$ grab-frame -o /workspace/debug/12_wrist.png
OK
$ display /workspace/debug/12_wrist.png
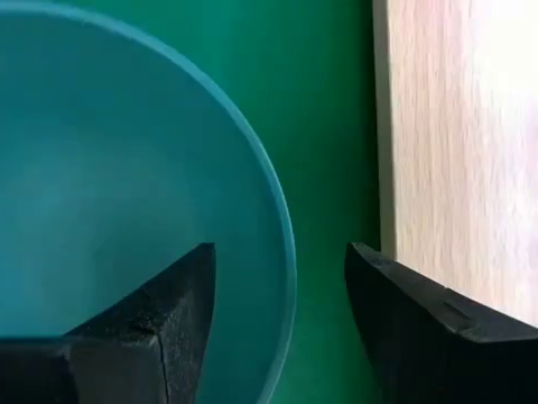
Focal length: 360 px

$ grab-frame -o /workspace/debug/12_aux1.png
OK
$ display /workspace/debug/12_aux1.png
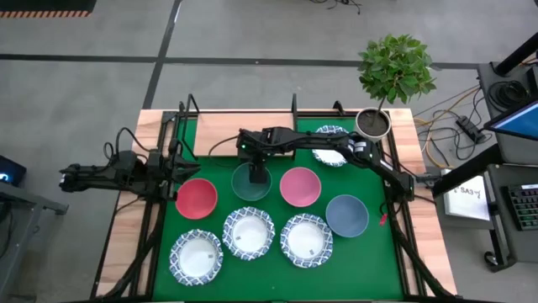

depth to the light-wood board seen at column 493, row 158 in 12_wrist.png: 5.3 in.
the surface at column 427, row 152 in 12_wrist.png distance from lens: 5.1 in.
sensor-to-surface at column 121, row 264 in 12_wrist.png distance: 5.7 in.
